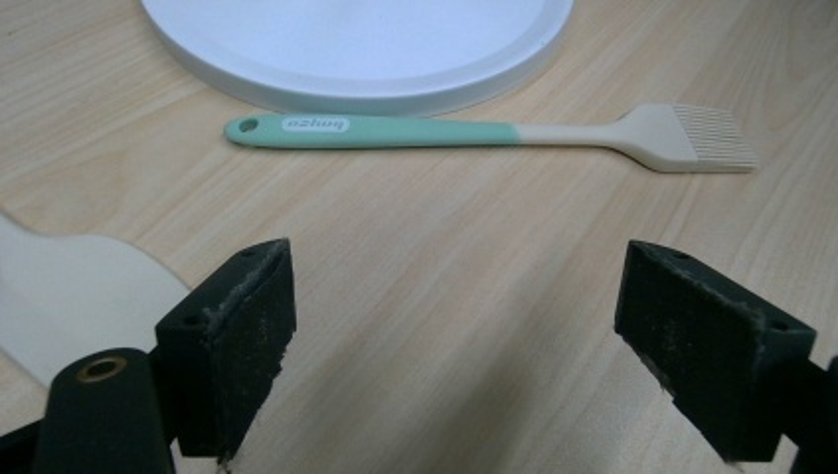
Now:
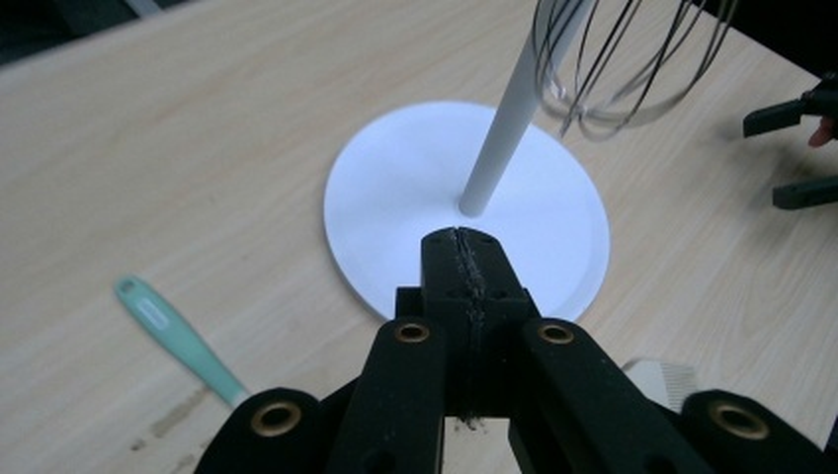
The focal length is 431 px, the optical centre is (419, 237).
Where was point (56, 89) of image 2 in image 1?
out of view
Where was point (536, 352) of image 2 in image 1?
on the gripper
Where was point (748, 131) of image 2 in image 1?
out of view
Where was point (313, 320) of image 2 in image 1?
[112, 96]
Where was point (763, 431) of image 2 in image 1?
on the gripper
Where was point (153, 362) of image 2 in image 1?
out of view
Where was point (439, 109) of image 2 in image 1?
out of view
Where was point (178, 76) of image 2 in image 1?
out of view
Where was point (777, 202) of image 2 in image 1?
out of view
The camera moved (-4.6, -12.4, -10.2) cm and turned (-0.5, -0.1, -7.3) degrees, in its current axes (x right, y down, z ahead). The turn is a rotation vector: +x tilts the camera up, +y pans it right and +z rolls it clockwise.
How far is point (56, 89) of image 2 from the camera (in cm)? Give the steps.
In image 1: out of view, so can't triangulate
Estimated depth ~ 33.4 cm
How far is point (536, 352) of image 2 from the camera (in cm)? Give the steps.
In image 1: it moves with the camera, so can't triangulate
Estimated depth ~ 6.8 cm
